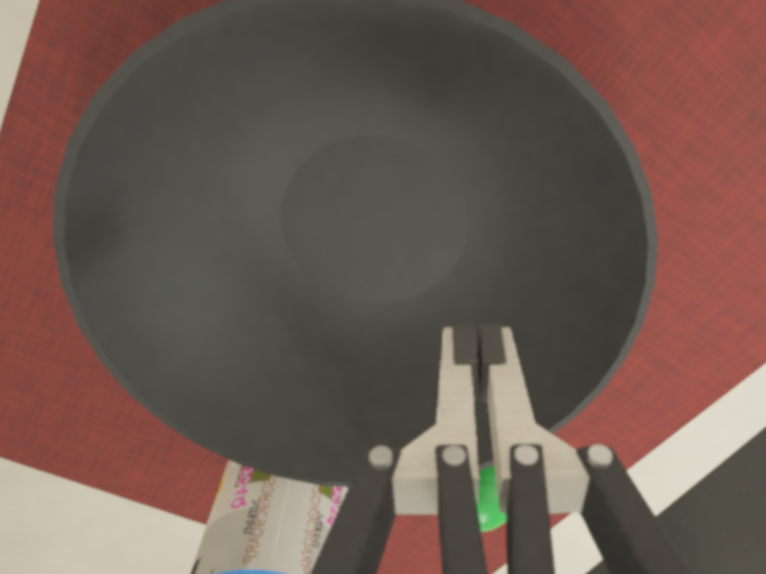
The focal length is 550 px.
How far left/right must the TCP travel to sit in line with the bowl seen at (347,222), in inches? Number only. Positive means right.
-2
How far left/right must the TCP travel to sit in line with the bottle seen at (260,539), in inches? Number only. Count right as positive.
-3
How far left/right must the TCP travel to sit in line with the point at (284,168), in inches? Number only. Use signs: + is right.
-3
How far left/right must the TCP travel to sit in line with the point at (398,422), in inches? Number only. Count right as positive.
-1
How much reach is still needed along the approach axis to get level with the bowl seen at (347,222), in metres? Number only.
0.08
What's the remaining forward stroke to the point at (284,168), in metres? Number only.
0.08
